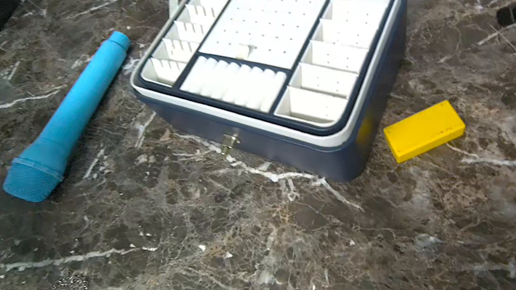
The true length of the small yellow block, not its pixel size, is 0.06 m.
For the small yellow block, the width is 0.03 m.
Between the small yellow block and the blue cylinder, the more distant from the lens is the blue cylinder.
